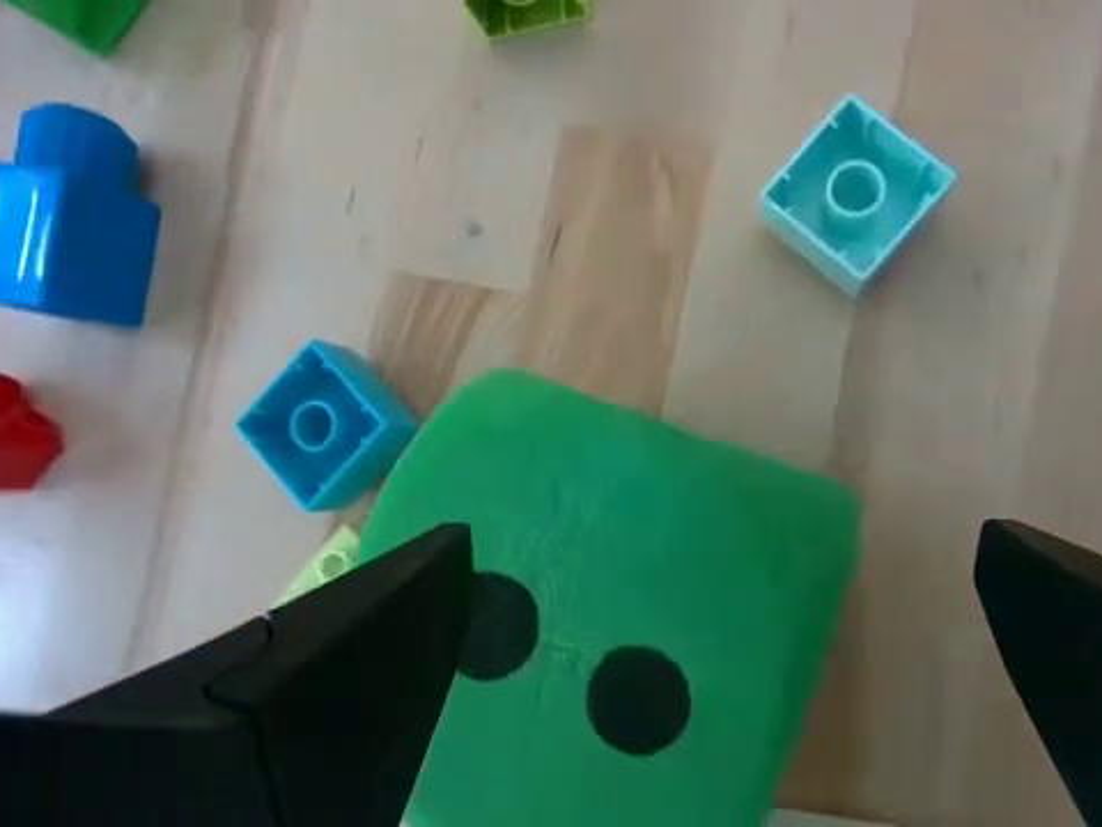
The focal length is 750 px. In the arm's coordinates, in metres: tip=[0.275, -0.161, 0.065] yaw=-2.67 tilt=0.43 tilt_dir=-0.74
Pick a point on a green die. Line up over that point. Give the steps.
Green die: pixel (666, 550)
Spot straight below the gripper: (730, 548)
Gap right in the picture ≈ -0.010 m
Gap up in the picture ≈ 0.000 m
Picture right, in the arm's axes = (cos(yaw), sin(yaw)) = (cos(-2.67), sin(-2.67)) = (-0.891, -0.454)
Picture up, in the arm's axes = (-sin(yaw), cos(yaw)) = (0.454, -0.891)
Move = gap right × picture right + gap up × picture up = -0.010 × (-0.891, -0.454) + 0.000 × (0.454, -0.891) = (0.009, 0.005) m
Goal = tip + move = (0.275, -0.161) + (0.009, 0.005) = (0.284, -0.156) m
Length of the move = √(0.009² + 0.005²) = 0.010 m
Lined up before moving (within 0.02 m)? 0.010 < 0.02, so yes
